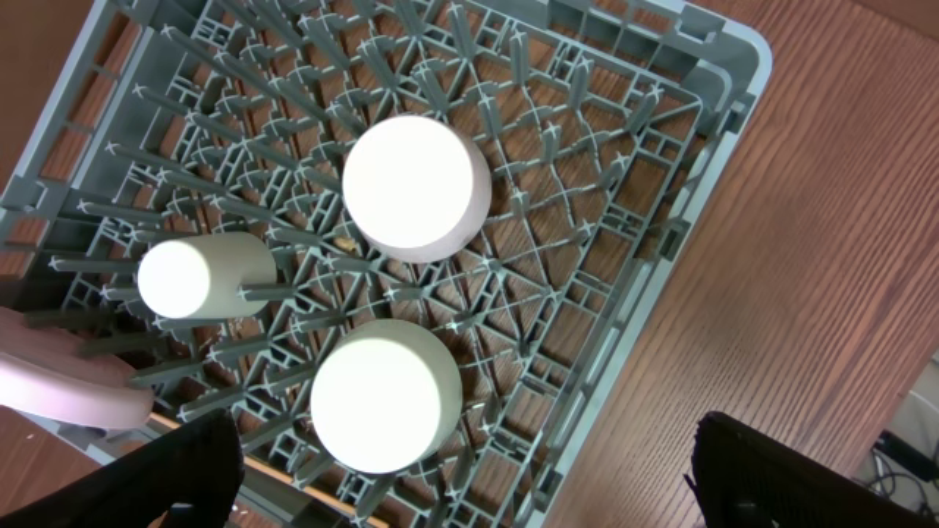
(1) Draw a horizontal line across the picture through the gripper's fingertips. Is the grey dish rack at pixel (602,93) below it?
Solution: No.
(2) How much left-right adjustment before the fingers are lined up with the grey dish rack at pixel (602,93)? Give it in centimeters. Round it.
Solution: Right 12 centimeters.
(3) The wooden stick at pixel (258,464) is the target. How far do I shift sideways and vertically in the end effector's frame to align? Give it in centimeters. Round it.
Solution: Left 18 centimeters / down 27 centimeters.
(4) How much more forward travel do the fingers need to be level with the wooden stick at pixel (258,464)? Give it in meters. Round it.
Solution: About 0.23 meters.
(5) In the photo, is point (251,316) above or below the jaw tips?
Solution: Above.
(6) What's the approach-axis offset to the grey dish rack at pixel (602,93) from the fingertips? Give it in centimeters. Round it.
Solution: About 37 centimeters.
